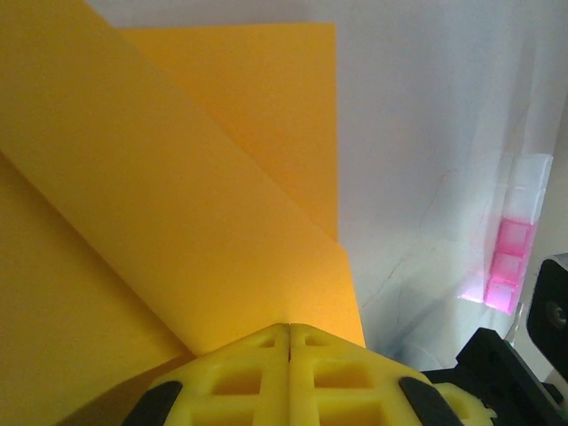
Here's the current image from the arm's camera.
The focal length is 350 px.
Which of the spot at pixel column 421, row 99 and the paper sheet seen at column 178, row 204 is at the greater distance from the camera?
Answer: the spot at pixel column 421, row 99
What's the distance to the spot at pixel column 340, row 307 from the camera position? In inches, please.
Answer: 4.2 inches
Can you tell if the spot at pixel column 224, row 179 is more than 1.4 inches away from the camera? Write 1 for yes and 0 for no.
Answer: 1
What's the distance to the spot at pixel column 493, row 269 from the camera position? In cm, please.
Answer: 31.9 centimeters
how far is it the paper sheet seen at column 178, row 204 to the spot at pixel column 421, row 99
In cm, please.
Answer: 11.7 centimeters
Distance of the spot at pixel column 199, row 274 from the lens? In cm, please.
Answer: 7.0 centimeters
